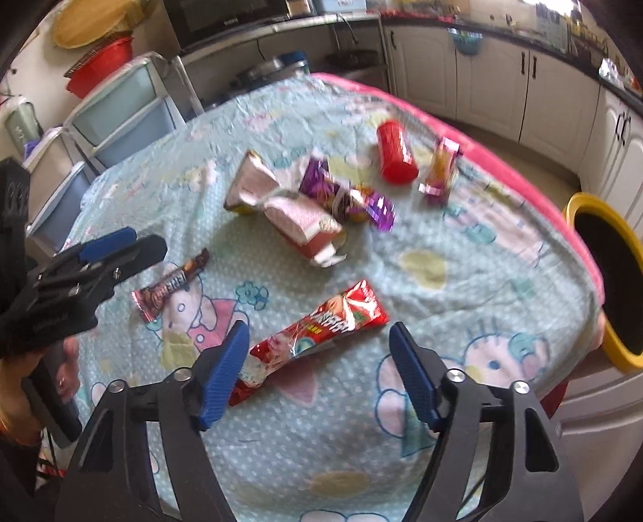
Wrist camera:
- Is pixel 367,156 at less than 0.5 m from the camera?
Options: Yes | No
- Yes
- What's the camera's distance to pixel 265,306?
Options: 0.164 m | 0.058 m | 0.277 m | 0.097 m
- 0.164 m
- Identify the one closer to the camera: pixel 303,418 or pixel 267,296.
Options: pixel 267,296 | pixel 303,418
- pixel 303,418
- Pixel 239,66 and pixel 377,204: which of them is farther from the lens?
Options: pixel 239,66 | pixel 377,204
- pixel 239,66
- What is the depth value of pixel 320,298?
Options: 0.260 m | 0.160 m | 0.424 m | 0.692 m
- 0.160 m
